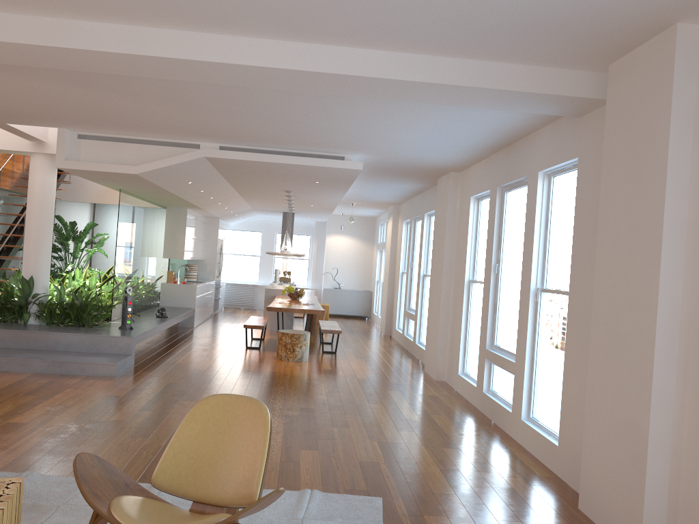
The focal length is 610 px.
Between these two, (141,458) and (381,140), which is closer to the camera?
(141,458)

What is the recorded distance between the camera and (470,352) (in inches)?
278

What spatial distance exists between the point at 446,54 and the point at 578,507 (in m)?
2.98

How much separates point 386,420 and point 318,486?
1.85 m

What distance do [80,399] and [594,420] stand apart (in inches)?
175

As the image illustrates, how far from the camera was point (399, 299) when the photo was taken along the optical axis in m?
11.9

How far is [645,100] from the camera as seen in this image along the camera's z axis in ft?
11.1

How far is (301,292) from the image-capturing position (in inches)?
429

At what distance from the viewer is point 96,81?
469cm

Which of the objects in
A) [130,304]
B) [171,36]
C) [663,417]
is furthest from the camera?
[130,304]

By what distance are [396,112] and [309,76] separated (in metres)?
1.26

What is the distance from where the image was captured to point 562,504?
3853mm

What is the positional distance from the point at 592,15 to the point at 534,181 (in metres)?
2.26

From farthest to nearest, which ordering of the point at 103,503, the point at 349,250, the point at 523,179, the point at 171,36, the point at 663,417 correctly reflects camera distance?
the point at 349,250 → the point at 523,179 → the point at 171,36 → the point at 663,417 → the point at 103,503

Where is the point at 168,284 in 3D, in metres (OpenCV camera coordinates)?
(-3.44, 0.42, 11.54)

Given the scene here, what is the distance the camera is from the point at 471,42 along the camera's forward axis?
360 centimetres

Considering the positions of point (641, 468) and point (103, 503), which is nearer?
point (103, 503)

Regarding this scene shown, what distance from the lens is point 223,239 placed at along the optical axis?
15.1 m

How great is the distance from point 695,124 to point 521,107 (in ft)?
4.44

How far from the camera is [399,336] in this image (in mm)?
11436

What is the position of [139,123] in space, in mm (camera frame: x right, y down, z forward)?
(-2128, -1408, 6136)

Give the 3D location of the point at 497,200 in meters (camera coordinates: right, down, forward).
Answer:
(1.53, -0.63, 6.26)

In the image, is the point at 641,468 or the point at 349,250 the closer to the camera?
the point at 641,468
